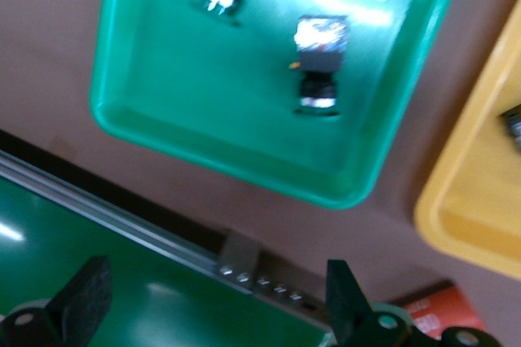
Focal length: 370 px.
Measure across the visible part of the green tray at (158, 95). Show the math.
Actual size ≈ 25.2 cm
Opposite edges: (101, 14), (426, 58)
Apparent size = sqrt((426 - 101)^2 + (58 - 14)^2) = 328 px
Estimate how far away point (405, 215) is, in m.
0.321
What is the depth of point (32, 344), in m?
0.095
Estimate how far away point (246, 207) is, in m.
0.348
